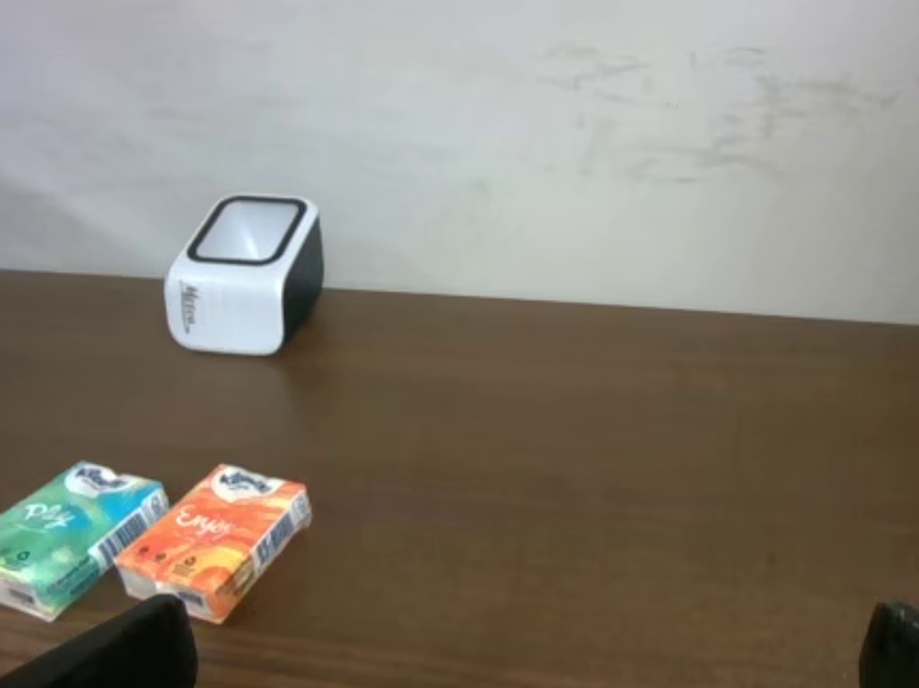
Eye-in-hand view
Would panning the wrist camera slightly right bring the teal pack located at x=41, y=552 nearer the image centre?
no
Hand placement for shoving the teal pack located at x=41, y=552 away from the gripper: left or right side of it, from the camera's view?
right
